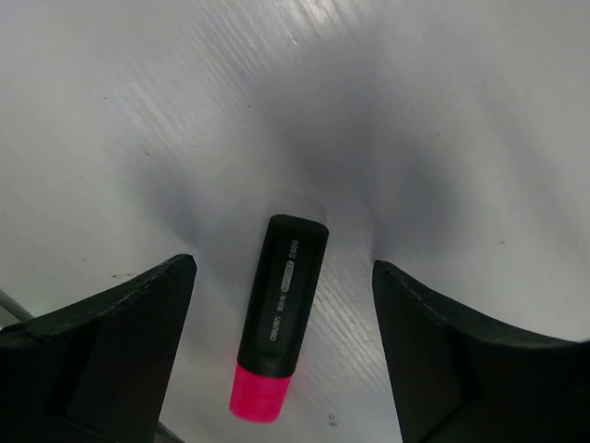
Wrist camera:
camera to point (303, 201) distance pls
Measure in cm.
14.6
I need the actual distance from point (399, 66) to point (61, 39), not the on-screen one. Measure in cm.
11.9
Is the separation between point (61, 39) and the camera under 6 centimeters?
no
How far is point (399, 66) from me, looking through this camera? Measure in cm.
12.5
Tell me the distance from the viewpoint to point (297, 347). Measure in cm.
16.1
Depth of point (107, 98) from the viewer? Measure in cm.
13.6
